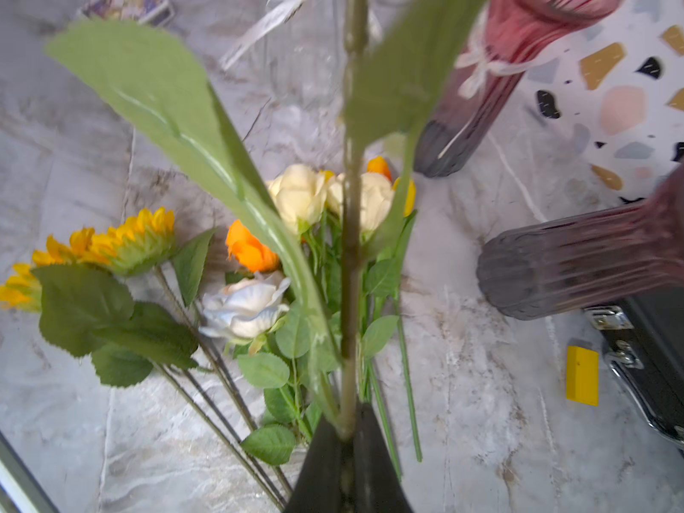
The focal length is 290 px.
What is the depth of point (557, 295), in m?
0.275
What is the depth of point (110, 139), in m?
0.340
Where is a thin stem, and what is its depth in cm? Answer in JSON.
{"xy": [179, 389], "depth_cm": 29.6}
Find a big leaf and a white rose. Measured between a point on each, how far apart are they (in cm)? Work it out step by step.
Big leaf: at (85, 300), depth ≈ 25.6 cm
White rose: at (239, 312), depth ≈ 25.7 cm
Gap in the image plane ≈ 13.8 cm
Depth gap = 25.7 - 25.6 = 0.1 cm
Total distance = √(gap in the image plane² + depth gap²) = √(13.8² + 0.1²) = 13.8 cm
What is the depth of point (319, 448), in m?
0.073
